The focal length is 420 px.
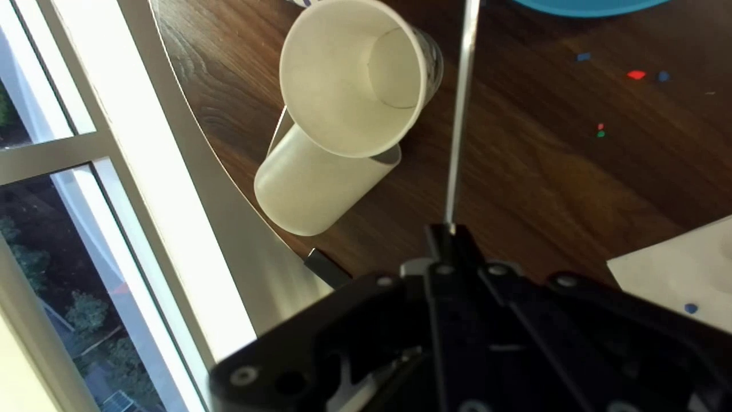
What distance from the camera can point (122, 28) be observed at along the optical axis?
65.8cm

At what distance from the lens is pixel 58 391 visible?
585 millimetres

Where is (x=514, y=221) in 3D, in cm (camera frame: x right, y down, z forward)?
(12.0, 1.1, 34.5)

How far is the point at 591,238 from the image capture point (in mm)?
327

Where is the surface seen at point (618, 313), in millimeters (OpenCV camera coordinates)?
(63, 27, 106)

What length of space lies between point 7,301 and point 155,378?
0.473 meters

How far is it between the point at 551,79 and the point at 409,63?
0.103 m

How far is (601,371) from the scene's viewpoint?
0.255 feet

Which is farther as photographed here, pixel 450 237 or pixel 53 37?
pixel 53 37

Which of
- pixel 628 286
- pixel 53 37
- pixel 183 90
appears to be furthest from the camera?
pixel 53 37

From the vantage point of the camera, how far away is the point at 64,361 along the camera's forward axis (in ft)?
1.953

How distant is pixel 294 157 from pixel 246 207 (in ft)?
1.742

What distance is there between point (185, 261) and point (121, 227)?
13.0cm

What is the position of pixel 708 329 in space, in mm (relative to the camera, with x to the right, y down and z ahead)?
(81, 29, 101)

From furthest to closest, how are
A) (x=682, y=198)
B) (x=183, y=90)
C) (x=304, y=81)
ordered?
(x=183, y=90) → (x=682, y=198) → (x=304, y=81)

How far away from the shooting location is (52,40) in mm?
653

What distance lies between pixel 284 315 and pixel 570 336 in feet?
2.793

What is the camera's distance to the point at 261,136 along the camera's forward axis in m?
0.412

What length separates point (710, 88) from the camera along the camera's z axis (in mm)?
268

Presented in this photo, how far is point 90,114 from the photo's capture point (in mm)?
703

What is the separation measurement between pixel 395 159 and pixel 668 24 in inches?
7.66

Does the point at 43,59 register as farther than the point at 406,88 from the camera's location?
Yes
